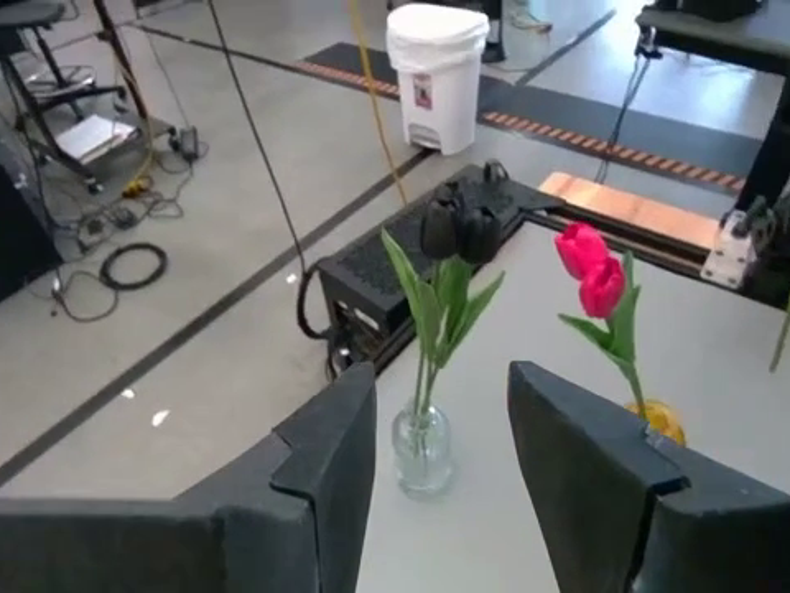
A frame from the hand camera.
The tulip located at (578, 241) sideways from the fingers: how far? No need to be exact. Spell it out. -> right by one hundred twenty-five millimetres
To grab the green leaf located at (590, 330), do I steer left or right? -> right
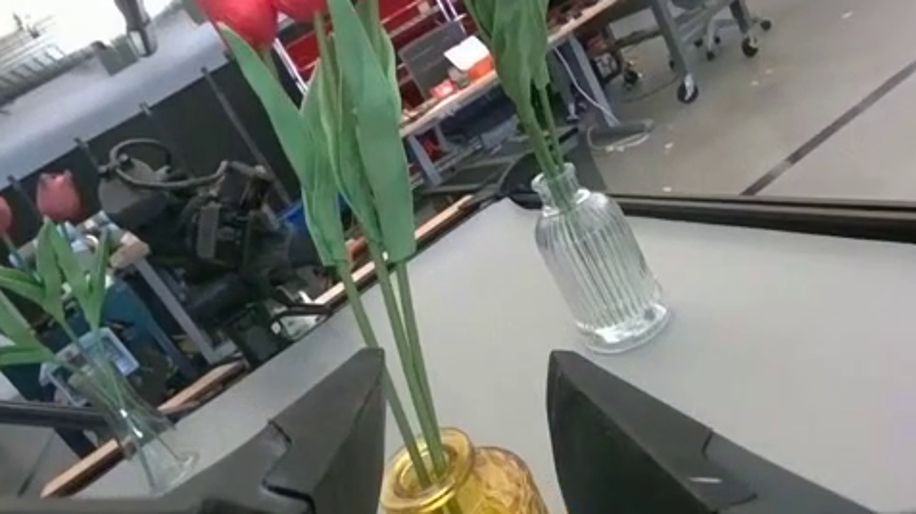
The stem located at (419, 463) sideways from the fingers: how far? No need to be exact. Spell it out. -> left by eight millimetres
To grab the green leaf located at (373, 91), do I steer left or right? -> left
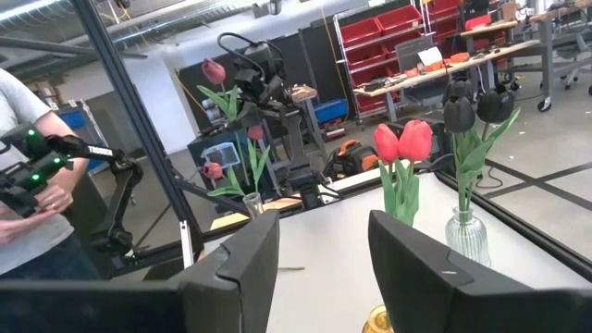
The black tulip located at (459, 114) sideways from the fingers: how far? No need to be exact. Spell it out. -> right by one hundred eighty-three millimetres
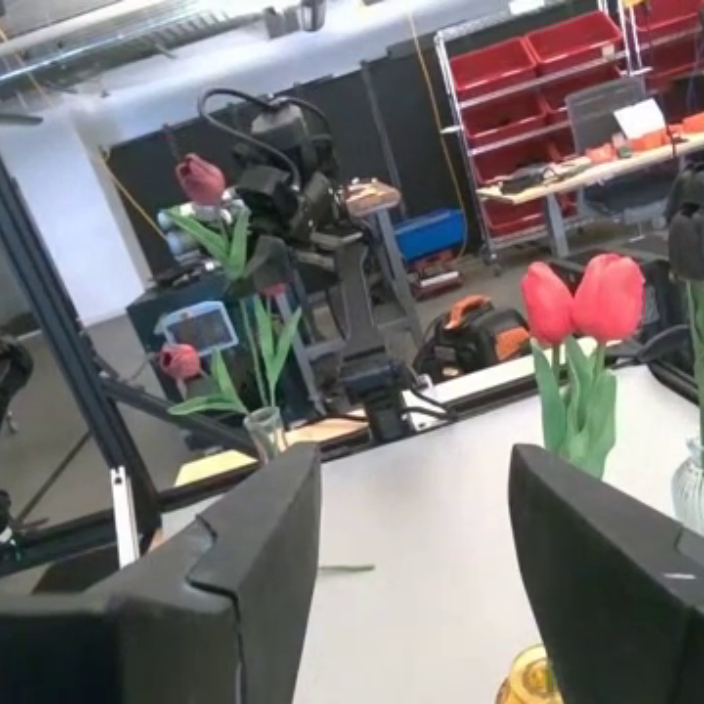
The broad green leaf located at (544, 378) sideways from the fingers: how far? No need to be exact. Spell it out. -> right by ninety-five millimetres
